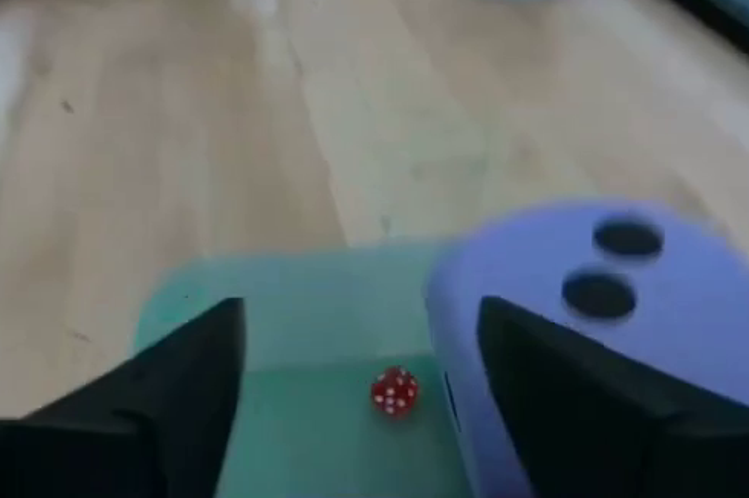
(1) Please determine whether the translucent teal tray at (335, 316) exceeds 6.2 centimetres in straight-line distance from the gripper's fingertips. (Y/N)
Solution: Y.
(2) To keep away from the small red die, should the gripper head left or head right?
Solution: Left.
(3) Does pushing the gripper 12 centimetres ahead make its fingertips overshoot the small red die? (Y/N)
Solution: Y.
